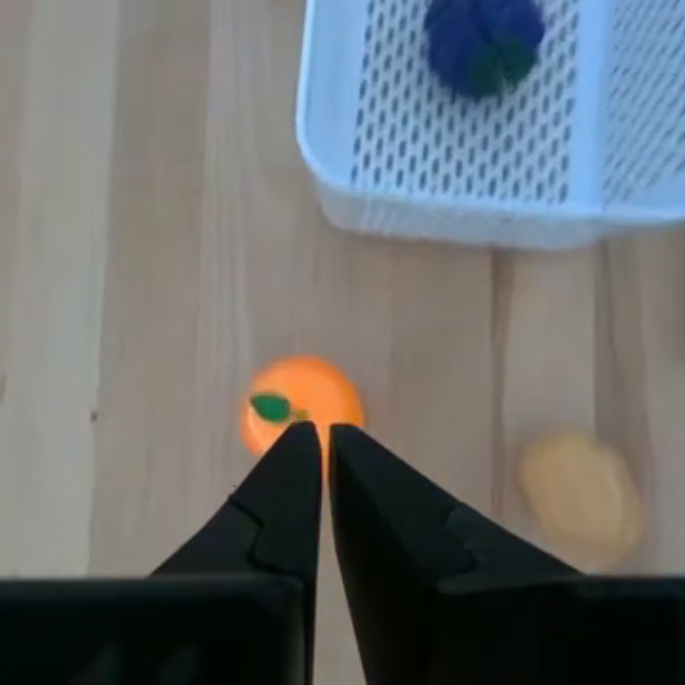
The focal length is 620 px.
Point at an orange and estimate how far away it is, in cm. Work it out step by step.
Position in the image: (301, 391)
Endpoints: (246, 398), (362, 421)
Apparent size = √((362 - 246)² + (421 - 398)²) = 118 px
Real size ≈ 4.8 cm
Depth = focal length · real size / apparent size = 620 · 4.8 / 118 = 25.2 cm
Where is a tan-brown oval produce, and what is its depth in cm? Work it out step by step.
Position in the image: (577, 484)
Endpoints: (552, 434), (616, 562)
Apparent size = √((616 - 552)² + (562 - 434)²) = 143 px
Real size ≈ 5.9 cm
Depth = focal length · real size / apparent size = 620 · 5.9 / 143 = 25.6 cm
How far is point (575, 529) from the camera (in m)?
0.257
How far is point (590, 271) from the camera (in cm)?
29.1
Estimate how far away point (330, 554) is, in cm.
28.6
